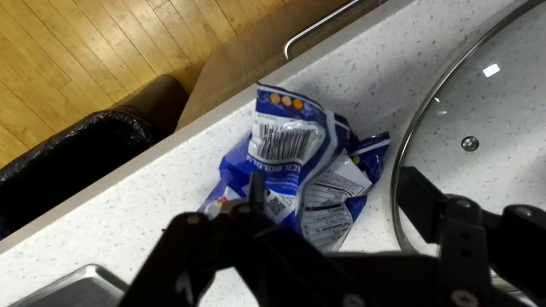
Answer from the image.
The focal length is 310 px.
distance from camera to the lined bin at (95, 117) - 54.5 centimeters
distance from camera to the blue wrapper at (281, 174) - 17.9 centimeters
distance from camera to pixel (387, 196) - 24.8 centimeters
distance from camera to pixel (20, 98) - 100.0 centimeters
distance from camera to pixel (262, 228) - 10.2 centimeters
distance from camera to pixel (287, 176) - 17.6 centimeters
